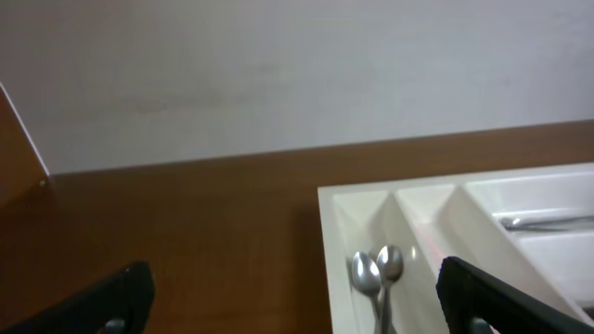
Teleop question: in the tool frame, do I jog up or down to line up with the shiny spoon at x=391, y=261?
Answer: Go down.
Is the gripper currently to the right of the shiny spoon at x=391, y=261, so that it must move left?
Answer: no
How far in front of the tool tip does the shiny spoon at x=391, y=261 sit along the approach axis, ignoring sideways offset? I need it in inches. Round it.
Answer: I'd say 6 in.
